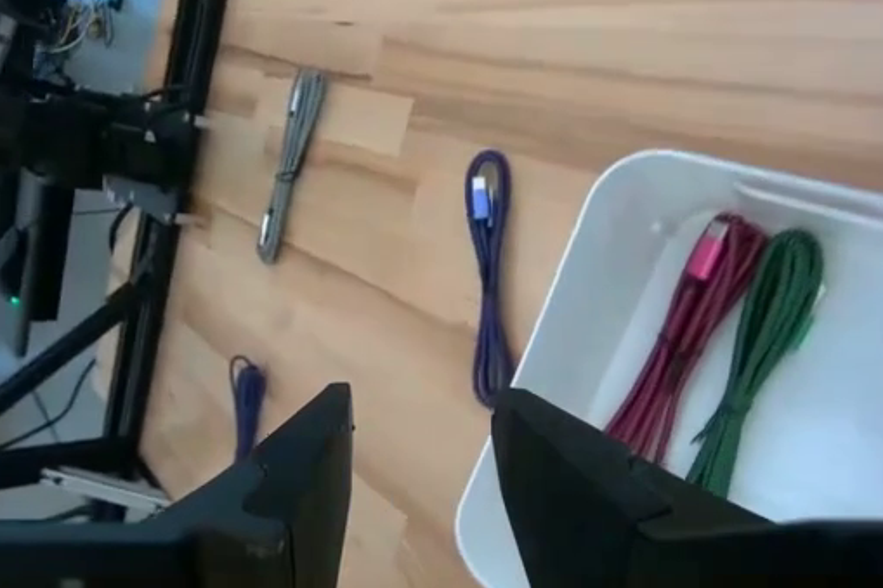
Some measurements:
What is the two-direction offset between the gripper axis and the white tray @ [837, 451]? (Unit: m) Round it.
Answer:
Move 0.18 meters to the right and 0.08 meters down.
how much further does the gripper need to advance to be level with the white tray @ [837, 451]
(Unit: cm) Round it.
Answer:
About 10 centimeters, forward only.
